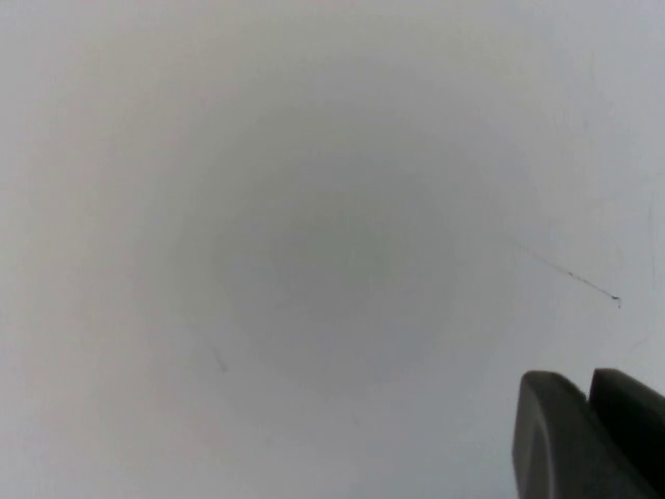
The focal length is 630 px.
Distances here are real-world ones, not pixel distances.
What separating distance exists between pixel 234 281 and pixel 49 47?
12.5 cm

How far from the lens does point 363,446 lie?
0.360m

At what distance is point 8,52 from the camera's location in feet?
0.782

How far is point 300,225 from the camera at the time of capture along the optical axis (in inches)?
12.20

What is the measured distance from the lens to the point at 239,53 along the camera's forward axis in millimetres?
275

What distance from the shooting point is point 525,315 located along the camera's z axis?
391mm

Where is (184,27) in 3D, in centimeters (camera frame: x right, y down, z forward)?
(-6.2, -9.5, 26.3)

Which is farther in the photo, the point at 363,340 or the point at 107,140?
the point at 363,340

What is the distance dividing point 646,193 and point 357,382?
0.748 ft

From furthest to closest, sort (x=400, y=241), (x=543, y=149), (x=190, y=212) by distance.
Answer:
1. (x=543, y=149)
2. (x=400, y=241)
3. (x=190, y=212)

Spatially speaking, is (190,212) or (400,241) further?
(400,241)

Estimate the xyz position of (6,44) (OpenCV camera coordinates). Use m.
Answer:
(-0.122, -0.079, 0.237)

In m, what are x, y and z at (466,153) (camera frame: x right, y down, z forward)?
(0.071, -0.056, 0.343)

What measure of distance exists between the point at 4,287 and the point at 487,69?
25.4 centimetres

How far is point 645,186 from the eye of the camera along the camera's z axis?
411mm

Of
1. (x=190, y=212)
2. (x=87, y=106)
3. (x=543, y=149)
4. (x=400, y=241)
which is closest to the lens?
(x=87, y=106)

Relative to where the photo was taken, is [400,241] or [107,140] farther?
[400,241]

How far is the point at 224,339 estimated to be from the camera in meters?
0.308

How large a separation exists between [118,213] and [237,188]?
53 millimetres

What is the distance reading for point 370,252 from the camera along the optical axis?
1.087 ft

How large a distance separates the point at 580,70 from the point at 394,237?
147mm

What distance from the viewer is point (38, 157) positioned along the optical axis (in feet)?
0.829

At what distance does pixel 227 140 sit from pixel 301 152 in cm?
3.7
